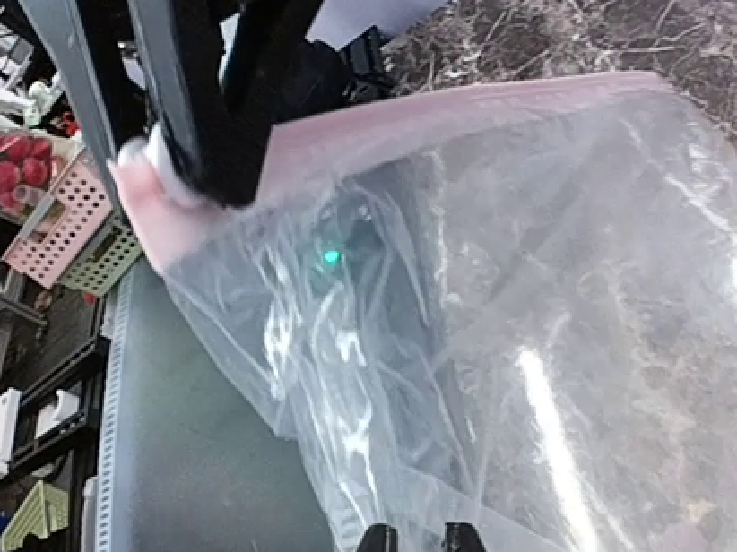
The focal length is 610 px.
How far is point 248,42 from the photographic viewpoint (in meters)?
0.12

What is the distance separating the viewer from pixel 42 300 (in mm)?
3398

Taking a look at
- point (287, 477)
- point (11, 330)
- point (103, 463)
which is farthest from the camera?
point (11, 330)

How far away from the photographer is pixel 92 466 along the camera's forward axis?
0.71 meters

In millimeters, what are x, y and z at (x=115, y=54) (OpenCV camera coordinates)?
(-47, -39, 101)

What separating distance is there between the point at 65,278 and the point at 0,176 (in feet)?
0.59

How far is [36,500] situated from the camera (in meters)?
1.27

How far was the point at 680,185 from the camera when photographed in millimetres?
370

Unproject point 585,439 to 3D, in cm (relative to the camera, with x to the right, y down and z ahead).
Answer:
(12.9, 10.0, 34.5)

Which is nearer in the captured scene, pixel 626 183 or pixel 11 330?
pixel 626 183

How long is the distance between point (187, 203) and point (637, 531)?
0.31m

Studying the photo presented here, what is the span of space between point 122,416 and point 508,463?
0.51 m

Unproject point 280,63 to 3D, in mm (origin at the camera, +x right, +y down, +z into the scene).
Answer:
(-18, -42, 116)

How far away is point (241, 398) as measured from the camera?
1.868 ft

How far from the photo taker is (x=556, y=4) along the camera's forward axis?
52.8 centimetres

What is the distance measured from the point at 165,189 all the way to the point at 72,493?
78.1 centimetres

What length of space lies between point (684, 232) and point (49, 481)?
56.41 inches

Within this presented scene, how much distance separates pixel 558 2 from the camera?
0.53 meters

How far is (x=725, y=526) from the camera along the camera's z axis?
0.868 ft

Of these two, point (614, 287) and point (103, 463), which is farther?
point (103, 463)

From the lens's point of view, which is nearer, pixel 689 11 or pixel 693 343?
pixel 693 343

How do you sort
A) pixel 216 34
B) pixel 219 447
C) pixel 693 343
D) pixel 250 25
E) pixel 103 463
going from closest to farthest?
pixel 216 34 < pixel 250 25 < pixel 693 343 < pixel 219 447 < pixel 103 463

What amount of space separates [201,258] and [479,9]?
59.2 centimetres
